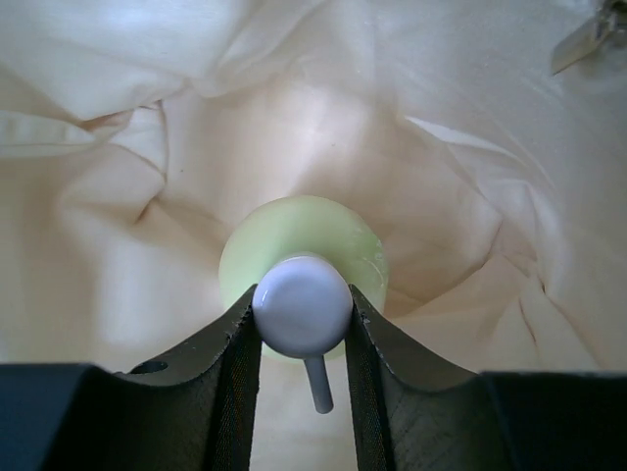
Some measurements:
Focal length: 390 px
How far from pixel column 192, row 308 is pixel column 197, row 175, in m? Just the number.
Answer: 0.098
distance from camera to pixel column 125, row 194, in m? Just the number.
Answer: 0.266
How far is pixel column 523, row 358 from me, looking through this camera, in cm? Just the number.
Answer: 28.4
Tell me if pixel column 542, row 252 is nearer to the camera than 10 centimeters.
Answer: Nope.
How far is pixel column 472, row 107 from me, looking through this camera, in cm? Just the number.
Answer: 28.9
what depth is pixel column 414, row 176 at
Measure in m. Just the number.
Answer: 0.286
